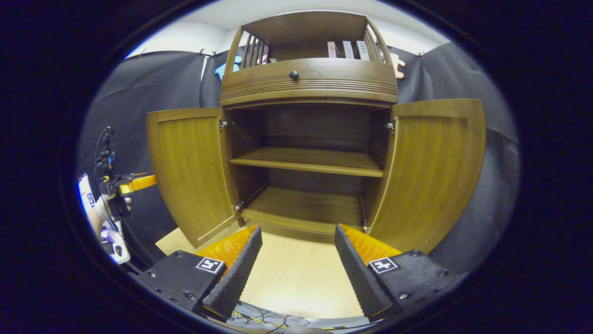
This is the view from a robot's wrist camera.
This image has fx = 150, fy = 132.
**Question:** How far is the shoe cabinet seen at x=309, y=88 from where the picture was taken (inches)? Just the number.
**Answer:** 13.7

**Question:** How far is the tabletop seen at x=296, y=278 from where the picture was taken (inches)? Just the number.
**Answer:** 15.2

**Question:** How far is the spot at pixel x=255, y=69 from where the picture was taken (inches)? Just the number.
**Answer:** 14.3

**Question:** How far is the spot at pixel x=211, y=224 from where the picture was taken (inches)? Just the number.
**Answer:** 19.2

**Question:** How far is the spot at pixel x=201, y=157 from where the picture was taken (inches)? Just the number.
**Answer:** 16.6

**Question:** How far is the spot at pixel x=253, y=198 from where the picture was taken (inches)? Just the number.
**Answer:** 29.2

